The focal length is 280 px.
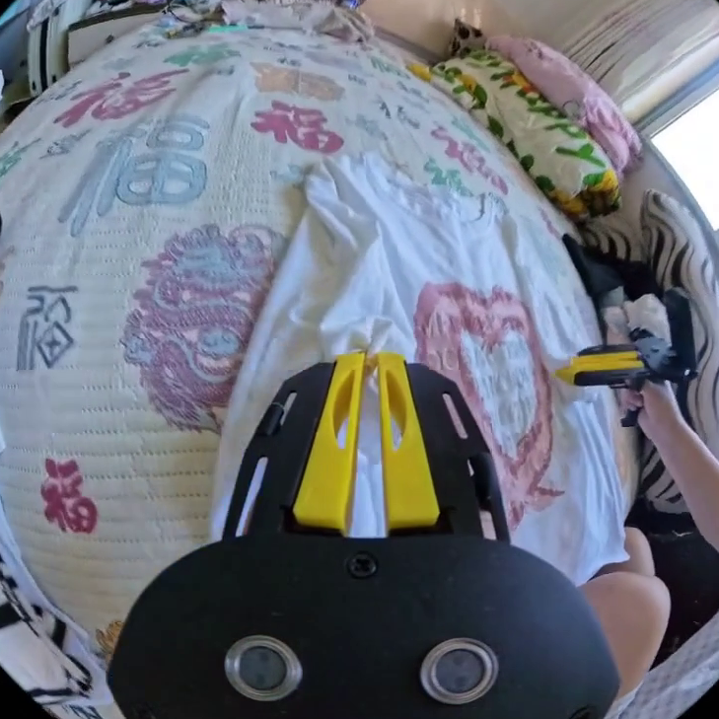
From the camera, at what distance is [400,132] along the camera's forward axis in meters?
0.408

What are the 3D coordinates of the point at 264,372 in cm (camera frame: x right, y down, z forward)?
(-7.0, 1.0, 19.8)

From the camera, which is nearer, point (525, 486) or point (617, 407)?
point (525, 486)

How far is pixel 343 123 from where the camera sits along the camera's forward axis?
34.7 centimetres

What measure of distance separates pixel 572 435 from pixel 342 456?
0.424m

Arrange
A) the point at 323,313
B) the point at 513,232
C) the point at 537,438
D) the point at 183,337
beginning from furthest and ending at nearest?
the point at 513,232 > the point at 537,438 > the point at 323,313 > the point at 183,337

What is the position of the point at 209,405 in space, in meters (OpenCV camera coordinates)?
(-0.104, 0.033, 0.176)

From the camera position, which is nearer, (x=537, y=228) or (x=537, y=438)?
(x=537, y=438)

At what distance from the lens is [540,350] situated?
1.168ft

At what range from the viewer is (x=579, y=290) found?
552 millimetres

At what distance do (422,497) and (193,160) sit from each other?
0.346 metres

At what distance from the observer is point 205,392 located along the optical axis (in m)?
0.177

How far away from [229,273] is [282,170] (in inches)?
6.15

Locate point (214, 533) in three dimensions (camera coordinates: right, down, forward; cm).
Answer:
(-9.7, 11.6, 15.1)

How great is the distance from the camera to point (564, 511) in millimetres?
285

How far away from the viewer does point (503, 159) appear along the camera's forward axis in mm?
673

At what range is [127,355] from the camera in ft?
0.515

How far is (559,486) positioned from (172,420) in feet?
1.422

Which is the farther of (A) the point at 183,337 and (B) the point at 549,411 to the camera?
(B) the point at 549,411

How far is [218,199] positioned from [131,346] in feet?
0.519

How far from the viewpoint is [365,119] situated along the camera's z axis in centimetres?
37.7

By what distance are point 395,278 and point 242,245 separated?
154 mm

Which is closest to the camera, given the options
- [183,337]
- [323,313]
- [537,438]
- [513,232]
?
[183,337]
